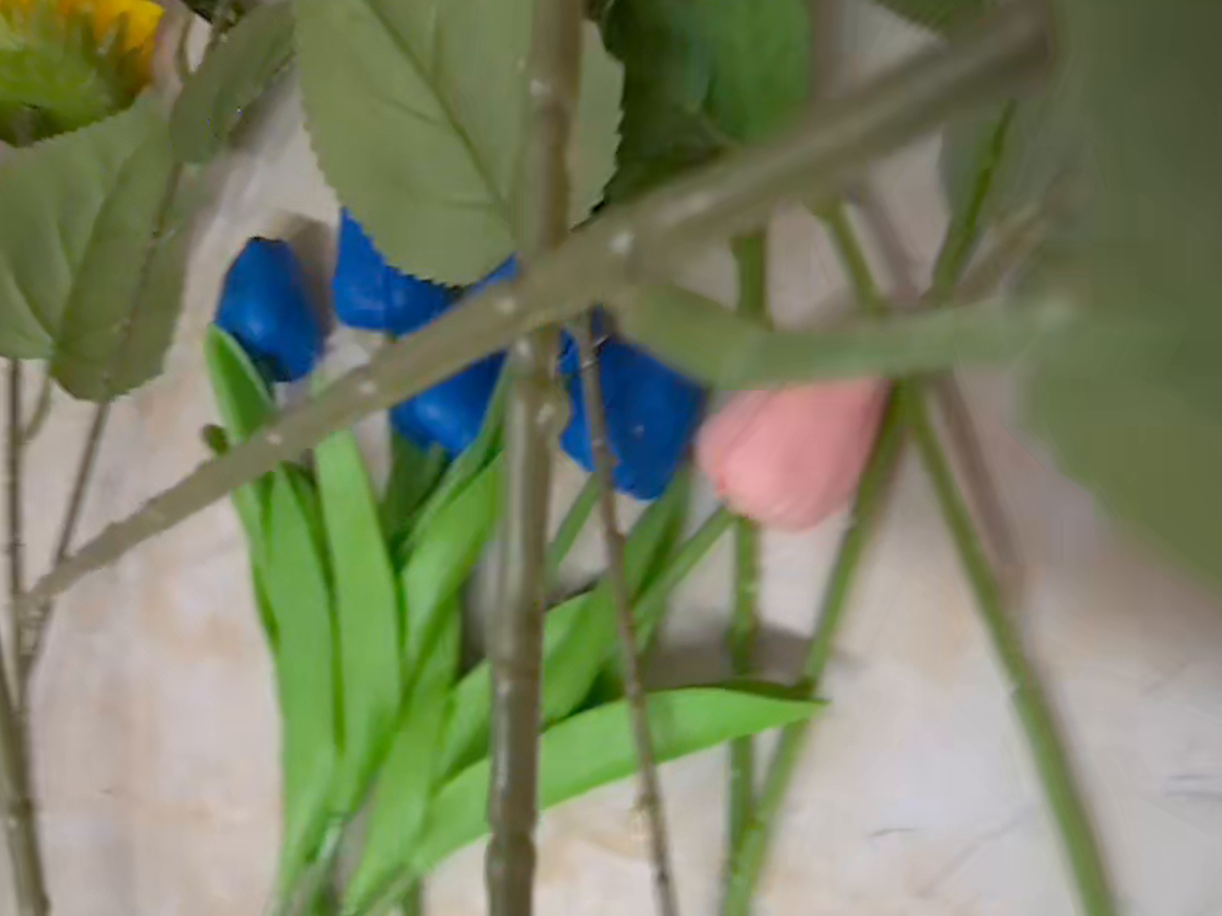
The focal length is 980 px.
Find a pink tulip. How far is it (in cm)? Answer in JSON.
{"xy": [790, 450], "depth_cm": 21.8}
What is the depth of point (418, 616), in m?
0.257
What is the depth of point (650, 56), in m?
0.246
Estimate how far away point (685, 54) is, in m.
0.242
